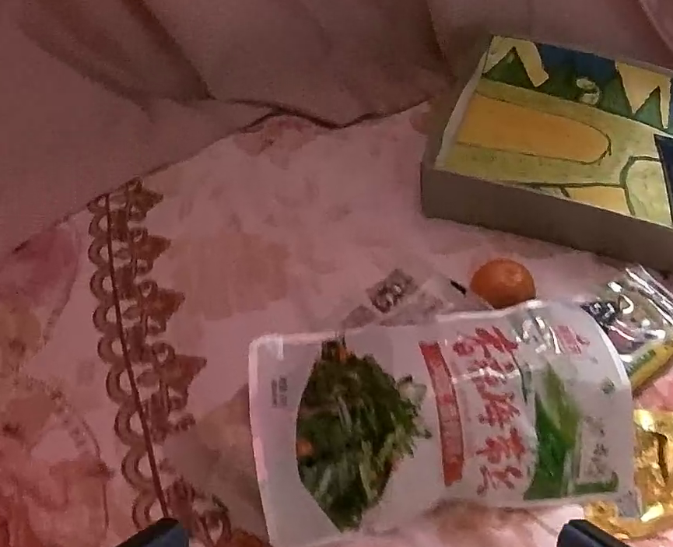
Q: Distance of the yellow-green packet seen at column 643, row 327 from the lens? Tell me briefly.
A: Close to 10.4 in.
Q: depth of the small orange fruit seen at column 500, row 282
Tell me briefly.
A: It's 11.0 in away.
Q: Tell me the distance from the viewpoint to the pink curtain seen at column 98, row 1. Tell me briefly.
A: It's 15.6 in away.
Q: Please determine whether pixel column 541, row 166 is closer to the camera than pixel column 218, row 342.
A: no
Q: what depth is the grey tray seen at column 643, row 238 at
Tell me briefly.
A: The grey tray seen at column 643, row 238 sits about 11.9 in away.
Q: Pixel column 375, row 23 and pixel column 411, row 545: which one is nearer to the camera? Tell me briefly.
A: Pixel column 411, row 545, by the look of it.
